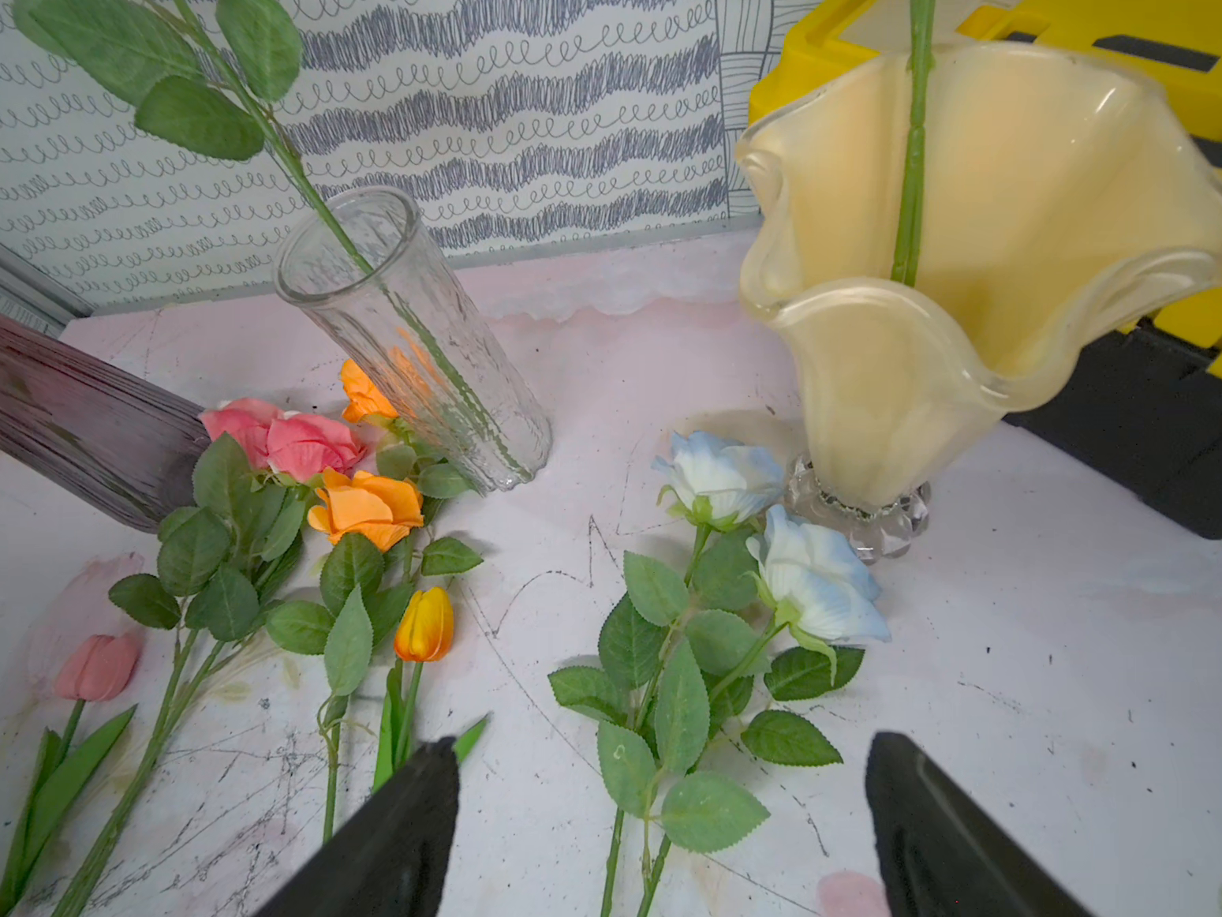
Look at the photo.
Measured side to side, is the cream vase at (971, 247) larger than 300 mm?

No.

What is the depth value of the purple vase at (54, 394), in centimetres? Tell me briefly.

The purple vase at (54, 394) lies at roughly 35.0 cm from the camera.

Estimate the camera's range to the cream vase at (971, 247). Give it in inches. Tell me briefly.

In camera coordinates, the cream vase at (971, 247) has a depth of 9.0 in.

